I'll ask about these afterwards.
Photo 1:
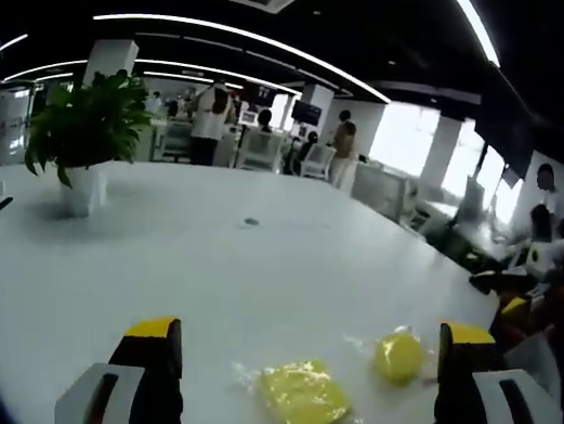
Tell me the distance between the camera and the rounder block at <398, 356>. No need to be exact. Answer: 9 inches
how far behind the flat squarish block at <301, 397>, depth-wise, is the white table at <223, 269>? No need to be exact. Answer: 9 inches
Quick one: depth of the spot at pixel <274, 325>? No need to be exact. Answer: 12 inches
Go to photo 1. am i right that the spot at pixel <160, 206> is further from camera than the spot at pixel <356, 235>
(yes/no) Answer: No
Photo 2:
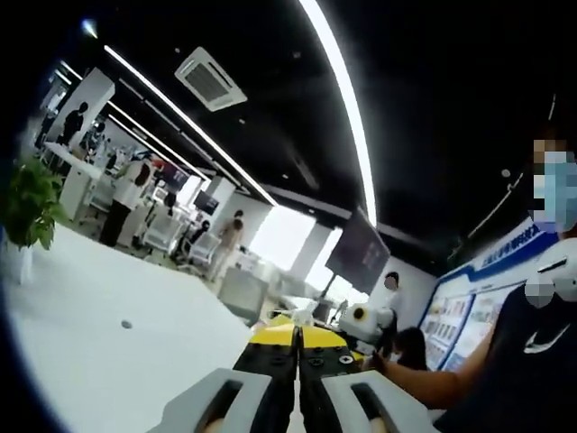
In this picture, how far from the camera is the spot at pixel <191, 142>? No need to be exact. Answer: 171 inches
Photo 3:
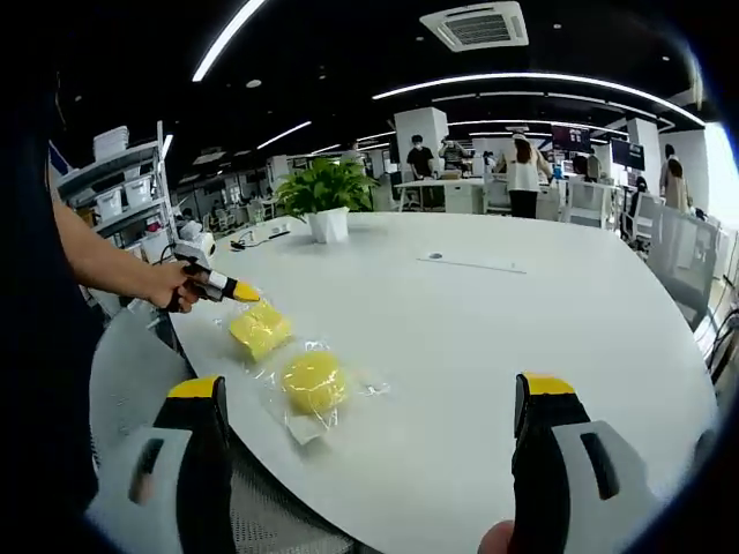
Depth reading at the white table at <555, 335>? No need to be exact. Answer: 11 inches
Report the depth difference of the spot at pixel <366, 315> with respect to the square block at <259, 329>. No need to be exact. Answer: 3 inches
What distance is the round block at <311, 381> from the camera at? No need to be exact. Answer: 10 inches
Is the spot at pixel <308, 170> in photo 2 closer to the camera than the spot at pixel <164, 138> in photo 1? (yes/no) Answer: No
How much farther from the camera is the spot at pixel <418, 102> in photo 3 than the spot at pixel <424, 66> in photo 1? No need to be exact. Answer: 71 inches
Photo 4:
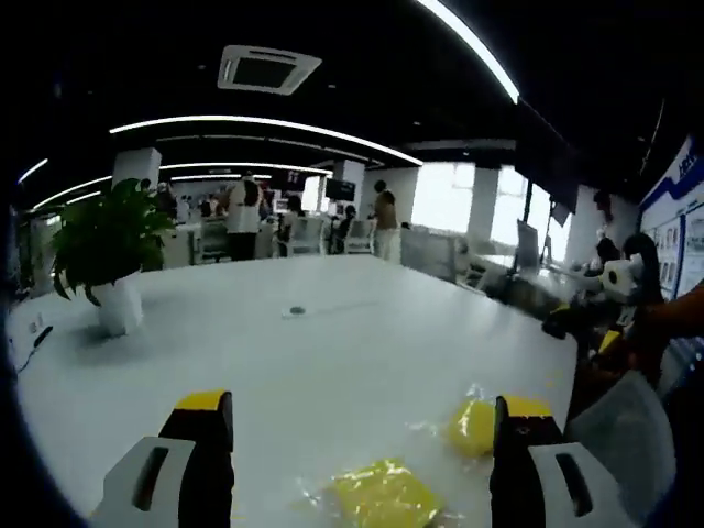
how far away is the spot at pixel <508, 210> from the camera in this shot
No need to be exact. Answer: 153 inches
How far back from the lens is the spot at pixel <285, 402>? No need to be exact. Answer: 11 inches
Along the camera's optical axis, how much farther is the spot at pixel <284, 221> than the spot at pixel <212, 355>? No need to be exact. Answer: 96 inches
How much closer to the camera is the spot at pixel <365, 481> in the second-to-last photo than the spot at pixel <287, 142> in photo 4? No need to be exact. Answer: 173 inches
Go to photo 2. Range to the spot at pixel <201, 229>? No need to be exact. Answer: 120 inches
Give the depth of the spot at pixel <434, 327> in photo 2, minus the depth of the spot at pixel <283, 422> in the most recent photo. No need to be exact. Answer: 86 inches
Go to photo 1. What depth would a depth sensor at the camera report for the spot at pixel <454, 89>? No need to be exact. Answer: 111 inches
